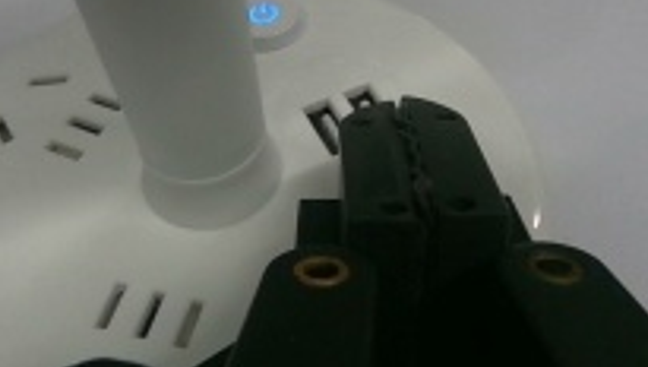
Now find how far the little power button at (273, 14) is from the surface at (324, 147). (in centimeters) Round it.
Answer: 4 centimeters or so.
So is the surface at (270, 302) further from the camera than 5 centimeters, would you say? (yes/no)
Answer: yes
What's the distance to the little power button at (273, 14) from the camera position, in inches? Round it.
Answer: It's about 6 inches away.
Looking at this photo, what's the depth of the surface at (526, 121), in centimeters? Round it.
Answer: Looks like 16 centimeters.
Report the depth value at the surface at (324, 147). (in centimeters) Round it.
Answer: Around 12 centimeters.
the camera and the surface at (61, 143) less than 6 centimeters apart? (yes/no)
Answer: no
